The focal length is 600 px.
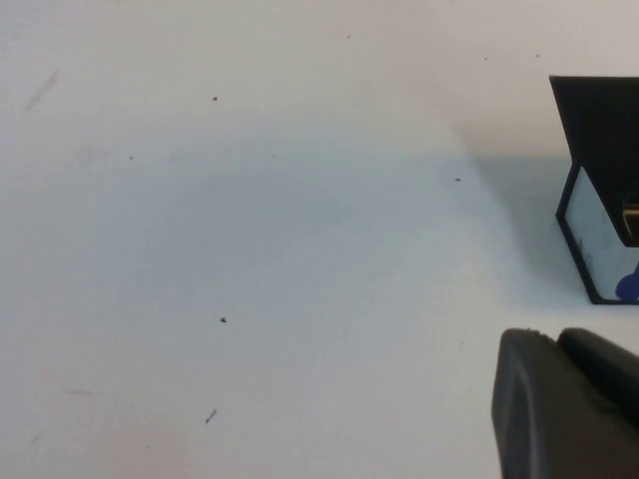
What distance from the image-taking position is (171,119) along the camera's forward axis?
45.8cm

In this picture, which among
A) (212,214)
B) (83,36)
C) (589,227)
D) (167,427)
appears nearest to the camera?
(167,427)

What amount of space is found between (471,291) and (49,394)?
0.703ft

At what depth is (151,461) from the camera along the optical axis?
25.8 cm

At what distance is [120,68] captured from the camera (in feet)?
1.701

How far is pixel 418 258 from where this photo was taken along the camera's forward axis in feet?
1.105

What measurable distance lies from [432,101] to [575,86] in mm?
143

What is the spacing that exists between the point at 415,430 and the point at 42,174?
1.001 feet

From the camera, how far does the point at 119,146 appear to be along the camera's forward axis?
0.435 metres

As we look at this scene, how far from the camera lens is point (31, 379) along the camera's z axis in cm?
29.3

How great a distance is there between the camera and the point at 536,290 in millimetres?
315

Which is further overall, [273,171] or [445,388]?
[273,171]

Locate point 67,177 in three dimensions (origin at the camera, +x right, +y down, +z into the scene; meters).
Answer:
(-0.168, -0.048, 0.412)

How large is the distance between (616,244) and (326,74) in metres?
0.285

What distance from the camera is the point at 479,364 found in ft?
0.930

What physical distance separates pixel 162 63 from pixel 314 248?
0.271 m

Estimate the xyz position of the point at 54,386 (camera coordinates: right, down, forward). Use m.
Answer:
(-0.124, 0.066, 0.288)

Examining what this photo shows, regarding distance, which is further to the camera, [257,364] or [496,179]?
[496,179]

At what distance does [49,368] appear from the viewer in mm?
297

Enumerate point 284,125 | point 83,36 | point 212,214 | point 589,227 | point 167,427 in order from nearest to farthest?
point 167,427 → point 589,227 → point 212,214 → point 284,125 → point 83,36

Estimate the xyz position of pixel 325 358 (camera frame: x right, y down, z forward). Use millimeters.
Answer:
(5, 54, 291)

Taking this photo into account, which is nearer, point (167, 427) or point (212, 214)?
point (167, 427)

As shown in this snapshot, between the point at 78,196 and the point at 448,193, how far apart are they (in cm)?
23.9
